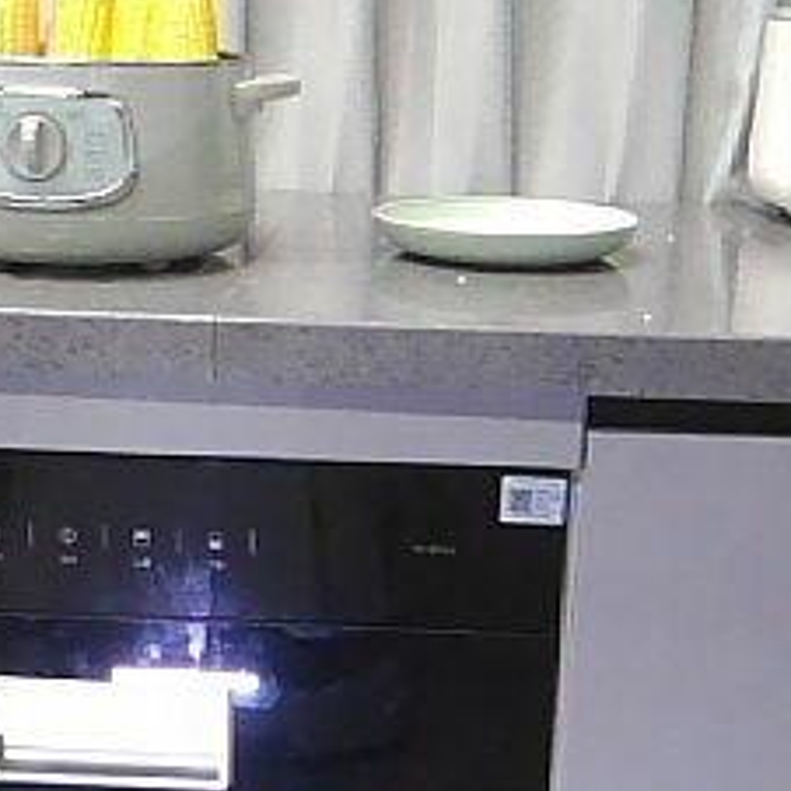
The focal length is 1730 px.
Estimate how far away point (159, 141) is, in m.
1.116
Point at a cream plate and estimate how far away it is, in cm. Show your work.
Location: (446, 229)
Edges: (386, 232), (631, 232)
Apparent span = 631 - 386 = 245 px
True span ≈ 17.3 cm
Depth = focal length × true span / apparent span = 1730 × 17.3 / 245 = 122.2 cm
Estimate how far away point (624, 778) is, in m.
1.139
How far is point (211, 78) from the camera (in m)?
1.138
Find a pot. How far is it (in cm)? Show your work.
Location: (26, 159)
Edges: (71, 265), (79, 62)
Apparent span = √((79 - 71)² + (265 - 62)²) = 203 px
True span ≈ 12.5 cm
Depth = focal length × true span / apparent span = 1730 × 12.5 / 203 = 106.5 cm
